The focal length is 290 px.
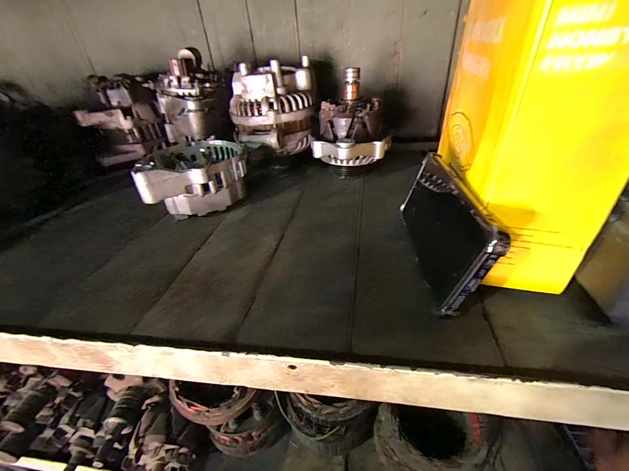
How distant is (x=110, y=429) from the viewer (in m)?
0.364

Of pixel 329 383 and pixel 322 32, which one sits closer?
pixel 329 383

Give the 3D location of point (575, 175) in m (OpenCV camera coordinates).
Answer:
(0.159, -0.037, 0.175)

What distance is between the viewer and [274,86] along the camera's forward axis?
0.408m

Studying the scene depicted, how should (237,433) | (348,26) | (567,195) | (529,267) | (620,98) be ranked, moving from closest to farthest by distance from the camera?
1. (620,98)
2. (567,195)
3. (529,267)
4. (237,433)
5. (348,26)

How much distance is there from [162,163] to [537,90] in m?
0.390

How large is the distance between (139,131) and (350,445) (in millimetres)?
583

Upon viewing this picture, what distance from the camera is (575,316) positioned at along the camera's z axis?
0.211 m

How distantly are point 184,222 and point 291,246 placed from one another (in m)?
0.162

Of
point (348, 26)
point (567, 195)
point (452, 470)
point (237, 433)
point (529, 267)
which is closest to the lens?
point (567, 195)

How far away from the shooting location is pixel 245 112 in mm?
426

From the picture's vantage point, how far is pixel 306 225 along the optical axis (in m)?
0.342

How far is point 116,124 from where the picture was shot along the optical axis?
0.463 meters

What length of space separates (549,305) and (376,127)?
0.292 meters

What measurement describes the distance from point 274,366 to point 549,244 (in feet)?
0.686

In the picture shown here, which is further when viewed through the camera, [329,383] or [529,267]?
[529,267]

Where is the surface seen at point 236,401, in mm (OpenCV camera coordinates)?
(-99, 211, 363)

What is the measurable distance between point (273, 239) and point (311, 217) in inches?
2.50

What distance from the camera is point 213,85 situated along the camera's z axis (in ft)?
1.468

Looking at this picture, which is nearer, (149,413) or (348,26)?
(149,413)

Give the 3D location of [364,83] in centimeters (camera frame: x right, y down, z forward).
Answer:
(9.3, -28.0, 52.7)

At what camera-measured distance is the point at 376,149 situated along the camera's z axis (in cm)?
39.1

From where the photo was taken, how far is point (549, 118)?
0.163 metres
